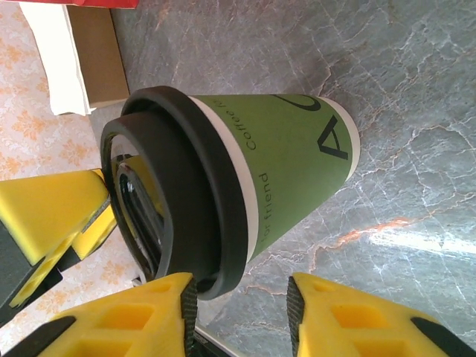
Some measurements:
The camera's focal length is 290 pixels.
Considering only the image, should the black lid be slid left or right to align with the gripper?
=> right
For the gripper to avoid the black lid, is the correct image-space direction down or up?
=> down
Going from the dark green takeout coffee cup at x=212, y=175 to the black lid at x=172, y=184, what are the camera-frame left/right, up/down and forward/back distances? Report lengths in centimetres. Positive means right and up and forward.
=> (-1.2, -0.3, -0.1)
